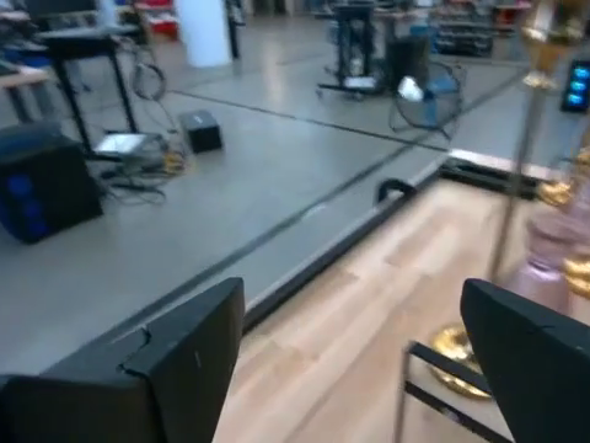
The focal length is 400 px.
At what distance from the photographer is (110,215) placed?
8.670 ft

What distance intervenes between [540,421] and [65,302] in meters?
2.245

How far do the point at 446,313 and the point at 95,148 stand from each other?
130.98 inches

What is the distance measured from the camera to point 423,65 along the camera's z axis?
390.6 cm

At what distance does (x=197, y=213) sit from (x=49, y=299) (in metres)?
0.918

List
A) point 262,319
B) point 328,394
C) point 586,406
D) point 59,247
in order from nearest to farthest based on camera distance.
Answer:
point 586,406 < point 328,394 < point 262,319 < point 59,247

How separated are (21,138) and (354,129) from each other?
2.430 metres

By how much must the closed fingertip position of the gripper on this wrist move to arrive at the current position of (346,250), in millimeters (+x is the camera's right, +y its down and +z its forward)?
(65, 26, 522)

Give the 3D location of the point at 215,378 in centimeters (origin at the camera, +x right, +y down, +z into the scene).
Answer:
(-1.7, 3.4, 8.6)

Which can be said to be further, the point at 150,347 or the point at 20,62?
the point at 20,62

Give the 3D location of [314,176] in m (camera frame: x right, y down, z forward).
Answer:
(0.139, -0.316, 2.816)

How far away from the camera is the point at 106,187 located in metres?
2.999

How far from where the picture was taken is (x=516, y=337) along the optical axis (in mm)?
79

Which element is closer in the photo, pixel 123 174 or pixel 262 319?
pixel 262 319

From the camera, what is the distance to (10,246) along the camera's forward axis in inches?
95.78

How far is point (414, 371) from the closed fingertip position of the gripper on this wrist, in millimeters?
190

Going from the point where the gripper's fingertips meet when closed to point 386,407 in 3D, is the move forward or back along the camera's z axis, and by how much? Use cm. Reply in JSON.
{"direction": "forward", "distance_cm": 28.7}

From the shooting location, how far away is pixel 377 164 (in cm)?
288.9

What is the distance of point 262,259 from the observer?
209.6cm

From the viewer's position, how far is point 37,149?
2.322 metres

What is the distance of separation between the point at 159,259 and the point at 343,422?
1.965m

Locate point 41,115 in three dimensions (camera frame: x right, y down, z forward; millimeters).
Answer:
(-1711, -718, 2776)

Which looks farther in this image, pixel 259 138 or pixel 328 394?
pixel 259 138

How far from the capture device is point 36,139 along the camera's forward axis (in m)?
2.443

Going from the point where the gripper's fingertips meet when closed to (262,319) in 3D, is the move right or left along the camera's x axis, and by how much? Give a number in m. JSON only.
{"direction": "left", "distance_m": 0.059}

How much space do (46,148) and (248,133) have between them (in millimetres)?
1698

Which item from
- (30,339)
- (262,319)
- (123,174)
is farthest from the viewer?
(123,174)
